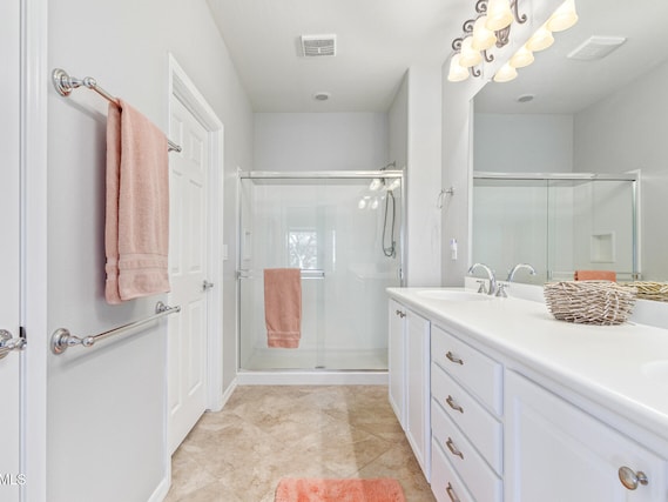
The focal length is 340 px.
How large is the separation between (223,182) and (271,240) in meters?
0.74

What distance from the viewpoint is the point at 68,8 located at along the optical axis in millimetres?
884

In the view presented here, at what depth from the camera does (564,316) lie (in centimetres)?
120

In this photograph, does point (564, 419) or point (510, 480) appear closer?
point (564, 419)

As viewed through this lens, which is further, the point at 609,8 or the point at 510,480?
the point at 609,8

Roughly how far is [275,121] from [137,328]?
2891mm

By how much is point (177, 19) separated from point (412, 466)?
98.2 inches

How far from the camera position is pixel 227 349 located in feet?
8.23

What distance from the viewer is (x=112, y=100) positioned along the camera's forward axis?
0.99m

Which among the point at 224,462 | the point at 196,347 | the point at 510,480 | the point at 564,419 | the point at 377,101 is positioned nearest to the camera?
the point at 564,419

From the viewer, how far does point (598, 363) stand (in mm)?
723

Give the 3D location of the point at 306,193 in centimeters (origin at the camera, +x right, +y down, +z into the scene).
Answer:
(-24, -51, 295)

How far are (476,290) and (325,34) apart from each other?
1.97m

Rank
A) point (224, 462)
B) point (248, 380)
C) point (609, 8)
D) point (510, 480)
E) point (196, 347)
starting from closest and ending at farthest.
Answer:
point (510, 480) → point (609, 8) → point (224, 462) → point (196, 347) → point (248, 380)

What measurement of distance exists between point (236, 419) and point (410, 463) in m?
1.12

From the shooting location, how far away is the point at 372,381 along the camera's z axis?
284cm

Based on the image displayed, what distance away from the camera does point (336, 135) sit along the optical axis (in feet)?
11.9

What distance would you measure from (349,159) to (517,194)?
209cm

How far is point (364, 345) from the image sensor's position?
3031 mm

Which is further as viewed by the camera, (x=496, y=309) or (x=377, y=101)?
(x=377, y=101)

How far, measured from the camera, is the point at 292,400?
98.6 inches

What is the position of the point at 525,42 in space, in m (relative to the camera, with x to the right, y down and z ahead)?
(0.98, -1.07, 1.80)

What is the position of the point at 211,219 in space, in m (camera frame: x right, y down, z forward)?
(-0.82, -0.21, 2.22)
